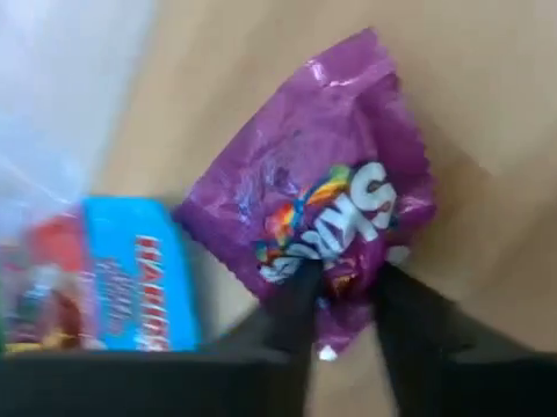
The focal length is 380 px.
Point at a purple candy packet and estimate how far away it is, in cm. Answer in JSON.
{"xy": [313, 190], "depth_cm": 8.6}
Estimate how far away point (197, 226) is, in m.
0.105
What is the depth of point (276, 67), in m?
0.105
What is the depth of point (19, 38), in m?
0.118
